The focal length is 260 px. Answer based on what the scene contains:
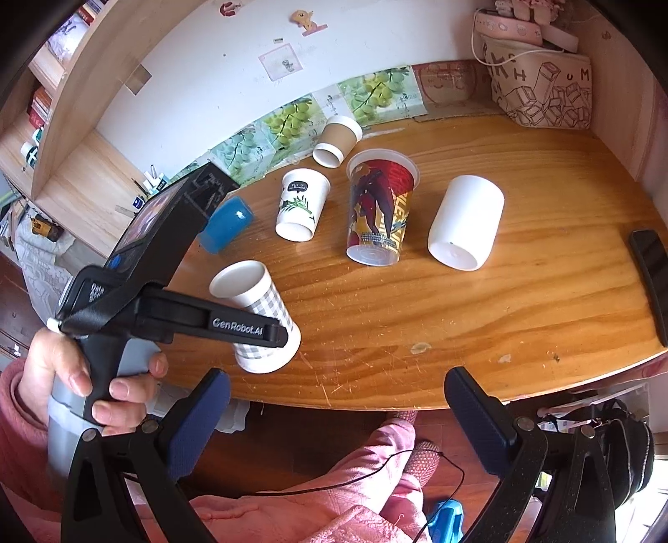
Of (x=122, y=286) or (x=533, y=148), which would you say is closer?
(x=122, y=286)

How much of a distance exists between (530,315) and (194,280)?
0.53 meters

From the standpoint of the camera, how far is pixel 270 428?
1.04 metres

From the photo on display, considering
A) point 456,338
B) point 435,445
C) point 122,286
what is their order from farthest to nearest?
point 435,445, point 456,338, point 122,286

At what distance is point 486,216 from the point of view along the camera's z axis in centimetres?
20.8

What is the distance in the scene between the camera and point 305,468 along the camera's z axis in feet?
2.96

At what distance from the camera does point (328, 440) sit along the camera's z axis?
92.8cm

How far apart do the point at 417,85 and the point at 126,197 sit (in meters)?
0.81

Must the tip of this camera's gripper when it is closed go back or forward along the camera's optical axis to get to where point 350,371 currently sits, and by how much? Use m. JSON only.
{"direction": "forward", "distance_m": 0.121}

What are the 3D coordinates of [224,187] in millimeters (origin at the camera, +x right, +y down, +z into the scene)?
(-69, -66, 137)

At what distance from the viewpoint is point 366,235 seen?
0.24 metres

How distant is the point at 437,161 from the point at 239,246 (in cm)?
35.7

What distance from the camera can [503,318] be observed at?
208 millimetres

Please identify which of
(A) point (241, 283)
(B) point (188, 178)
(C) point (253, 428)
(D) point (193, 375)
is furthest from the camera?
(C) point (253, 428)

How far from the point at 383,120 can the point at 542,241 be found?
1.306 ft

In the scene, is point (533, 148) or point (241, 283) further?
point (533, 148)

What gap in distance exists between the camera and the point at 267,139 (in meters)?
0.53

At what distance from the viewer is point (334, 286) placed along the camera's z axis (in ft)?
0.99

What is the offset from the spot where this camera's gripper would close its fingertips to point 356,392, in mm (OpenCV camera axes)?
(17, 58, 108)

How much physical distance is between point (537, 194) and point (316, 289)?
12.49 inches

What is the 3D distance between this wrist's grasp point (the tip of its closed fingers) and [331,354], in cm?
14.0

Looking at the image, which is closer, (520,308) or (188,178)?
(188,178)

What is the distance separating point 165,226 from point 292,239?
0.854 ft

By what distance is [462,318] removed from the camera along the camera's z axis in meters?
0.23

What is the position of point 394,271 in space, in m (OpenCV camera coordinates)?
(0.062, -0.026, 0.280)

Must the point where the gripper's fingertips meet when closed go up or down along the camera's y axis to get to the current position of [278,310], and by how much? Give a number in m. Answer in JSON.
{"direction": "up", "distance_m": 0.024}

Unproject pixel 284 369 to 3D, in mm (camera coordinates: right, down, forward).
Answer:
(-61, 84, 280)
